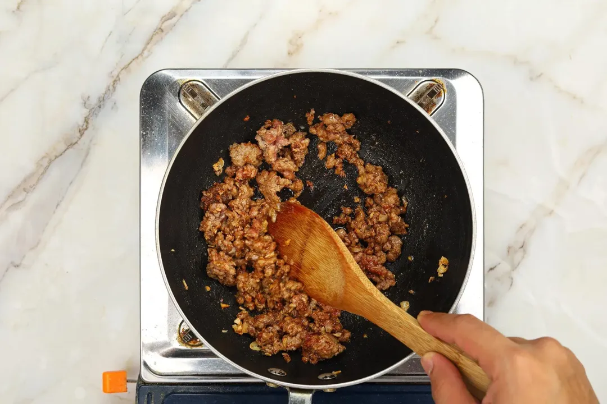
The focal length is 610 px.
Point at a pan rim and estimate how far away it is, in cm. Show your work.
Location: (183, 143)
Opposite edges: (220, 356), (404, 94)
Size in pixels = sqrt((404 - 220)**2 + (356 - 94)**2) = 320 px
Physical size ~ 25.4 cm
Distance = focal length * physical size / size in pixels = 610 * 25.4 / 320 = 48.4 cm
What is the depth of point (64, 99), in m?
0.61
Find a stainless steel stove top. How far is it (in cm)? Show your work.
Location: (171, 127)
Opposite edges: (142, 267), (482, 96)
Size in pixels = sqrt((482 - 142)**2 + (267 - 96)**2) = 381 px
Physical size ~ 34.2 cm
Distance = focal length * physical size / size in pixels = 610 * 34.2 / 381 = 54.8 cm
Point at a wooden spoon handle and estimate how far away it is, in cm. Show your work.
Location: (426, 342)
Opposite edges: (368, 302), (488, 386)
Size in pixels = sqrt((488 - 368)**2 + (386 - 302)**2) = 146 px
Physical size ~ 10.9 cm
Distance = focal length * physical size / size in pixels = 610 * 10.9 / 146 = 45.5 cm
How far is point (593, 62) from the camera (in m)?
0.61
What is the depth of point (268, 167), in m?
0.57
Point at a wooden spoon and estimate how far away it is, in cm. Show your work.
Location: (355, 286)
Opposite edges: (275, 222), (484, 393)
Size in pixels = sqrt((484 - 275)**2 + (393 - 222)**2) = 270 px
Physical size ~ 22.6 cm
Distance = focal length * physical size / size in pixels = 610 * 22.6 / 270 = 51.1 cm
